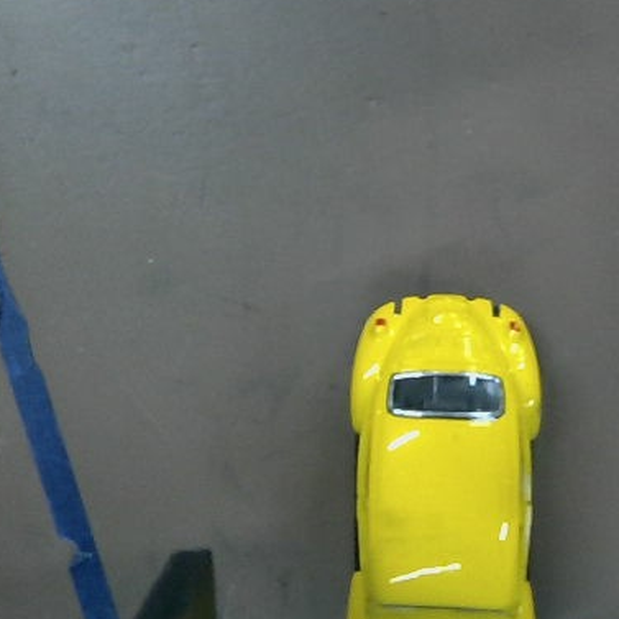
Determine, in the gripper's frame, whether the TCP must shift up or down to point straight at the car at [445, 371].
up
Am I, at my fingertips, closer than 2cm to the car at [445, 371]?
nope
